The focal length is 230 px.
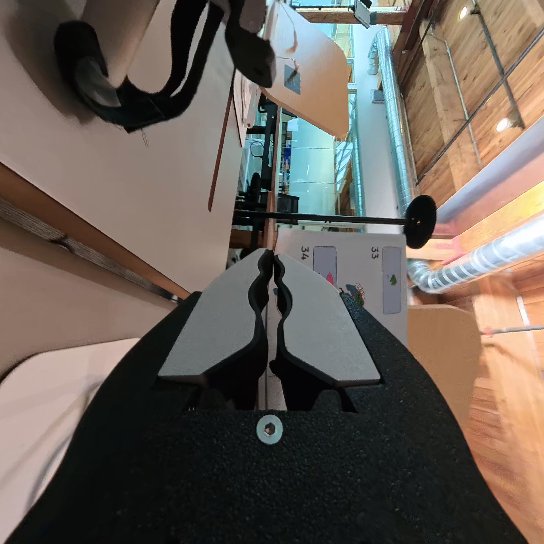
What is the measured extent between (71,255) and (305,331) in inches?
8.71

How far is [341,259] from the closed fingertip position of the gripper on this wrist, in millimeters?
58

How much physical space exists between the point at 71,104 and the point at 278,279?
6.45 inches

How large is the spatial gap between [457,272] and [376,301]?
278.0 centimetres

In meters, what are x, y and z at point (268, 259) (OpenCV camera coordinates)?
(-0.002, -0.007, 0.118)

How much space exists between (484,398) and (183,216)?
4.03 meters

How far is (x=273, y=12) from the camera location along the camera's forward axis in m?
0.50

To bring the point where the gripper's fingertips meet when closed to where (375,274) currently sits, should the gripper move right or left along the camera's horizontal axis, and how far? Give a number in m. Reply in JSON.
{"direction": "right", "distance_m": 0.080}

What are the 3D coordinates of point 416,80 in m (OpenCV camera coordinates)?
(3.026, -4.011, 4.784)

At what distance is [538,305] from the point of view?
2268 millimetres

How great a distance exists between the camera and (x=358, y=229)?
4.42 m

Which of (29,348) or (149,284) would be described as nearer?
(29,348)

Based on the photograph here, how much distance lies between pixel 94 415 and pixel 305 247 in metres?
0.14

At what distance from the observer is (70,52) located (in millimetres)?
120

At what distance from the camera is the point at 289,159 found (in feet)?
16.27

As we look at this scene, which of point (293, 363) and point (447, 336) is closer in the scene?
point (293, 363)

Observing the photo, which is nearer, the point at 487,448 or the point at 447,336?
the point at 447,336

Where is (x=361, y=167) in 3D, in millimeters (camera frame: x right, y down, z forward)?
(1861, -2181, 4768)

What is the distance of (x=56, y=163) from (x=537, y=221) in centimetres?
246.0

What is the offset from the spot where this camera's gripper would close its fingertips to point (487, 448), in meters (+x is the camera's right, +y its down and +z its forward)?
(2.576, 2.119, 2.586)

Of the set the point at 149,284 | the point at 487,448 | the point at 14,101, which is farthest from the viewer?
the point at 487,448

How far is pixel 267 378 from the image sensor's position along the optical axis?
16.2 centimetres

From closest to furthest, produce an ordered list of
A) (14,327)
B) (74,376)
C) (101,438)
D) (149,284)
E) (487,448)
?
1. (101,438)
2. (14,327)
3. (74,376)
4. (149,284)
5. (487,448)

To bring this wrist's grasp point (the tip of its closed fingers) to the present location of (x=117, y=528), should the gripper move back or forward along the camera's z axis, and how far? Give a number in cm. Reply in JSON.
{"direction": "back", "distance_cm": 10.6}

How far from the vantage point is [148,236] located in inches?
8.83

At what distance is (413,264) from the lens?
9.973ft

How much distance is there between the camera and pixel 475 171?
118.78 inches
